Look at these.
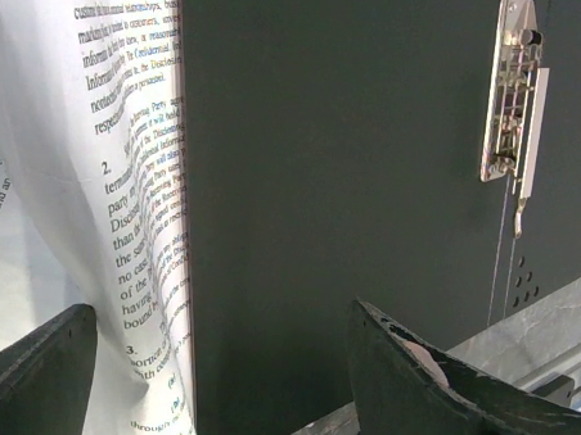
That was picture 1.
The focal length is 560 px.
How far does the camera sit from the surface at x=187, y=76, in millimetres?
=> 185 millimeters.
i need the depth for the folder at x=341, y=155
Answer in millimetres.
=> 246 millimeters.
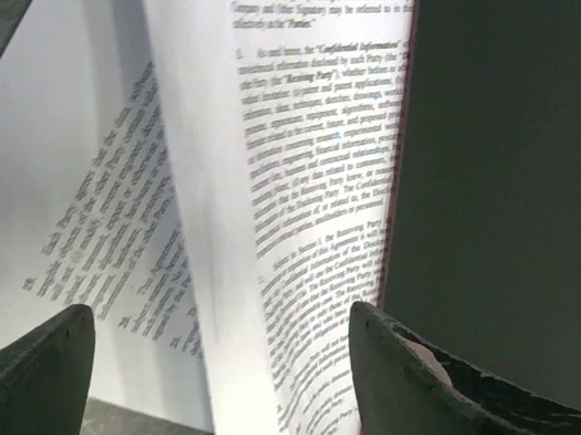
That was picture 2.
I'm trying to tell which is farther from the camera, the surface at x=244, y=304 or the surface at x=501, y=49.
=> The surface at x=501, y=49.
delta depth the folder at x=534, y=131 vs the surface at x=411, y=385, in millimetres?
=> 179 millimeters.
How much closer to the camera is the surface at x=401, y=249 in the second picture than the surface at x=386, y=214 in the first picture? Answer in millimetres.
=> 36 millimeters.
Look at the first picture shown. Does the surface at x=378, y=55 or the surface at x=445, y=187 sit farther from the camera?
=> The surface at x=445, y=187.
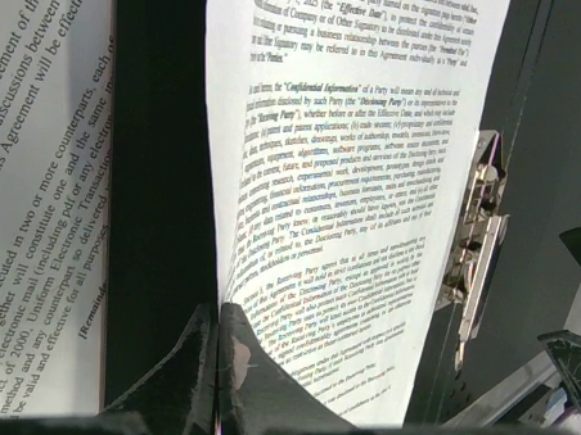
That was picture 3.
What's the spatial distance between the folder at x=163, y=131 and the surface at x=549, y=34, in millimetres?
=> 250 millimeters.
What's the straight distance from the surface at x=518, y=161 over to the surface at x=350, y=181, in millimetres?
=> 163 millimeters.
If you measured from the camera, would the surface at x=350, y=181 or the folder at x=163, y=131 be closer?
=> The folder at x=163, y=131.
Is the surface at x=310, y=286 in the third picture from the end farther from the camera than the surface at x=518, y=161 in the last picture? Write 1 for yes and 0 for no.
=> 0
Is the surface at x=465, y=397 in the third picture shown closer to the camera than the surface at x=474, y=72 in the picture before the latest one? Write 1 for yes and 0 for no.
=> 0
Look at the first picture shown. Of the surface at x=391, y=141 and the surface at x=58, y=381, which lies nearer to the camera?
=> The surface at x=58, y=381.
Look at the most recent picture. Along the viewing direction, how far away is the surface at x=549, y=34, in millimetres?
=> 313 millimeters.
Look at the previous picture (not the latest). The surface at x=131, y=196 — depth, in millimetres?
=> 167 millimeters.
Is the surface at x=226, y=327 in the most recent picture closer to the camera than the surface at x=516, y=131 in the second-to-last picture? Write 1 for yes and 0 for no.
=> 1
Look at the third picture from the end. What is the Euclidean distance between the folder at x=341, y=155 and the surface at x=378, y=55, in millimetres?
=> 46 millimeters.
